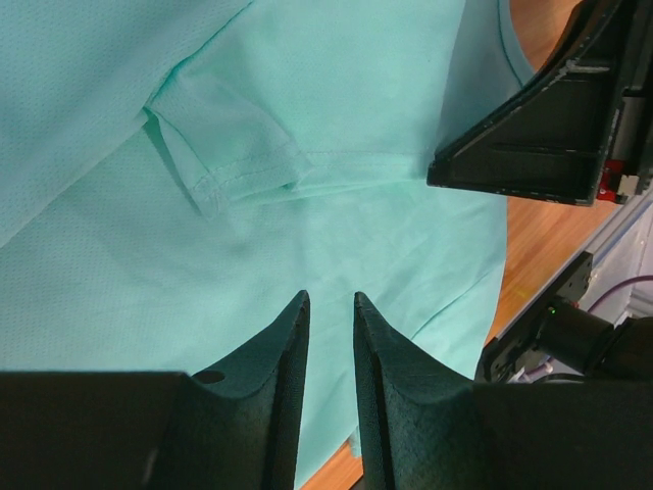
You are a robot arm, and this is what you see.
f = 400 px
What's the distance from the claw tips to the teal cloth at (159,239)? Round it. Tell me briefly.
It measures 7 cm.

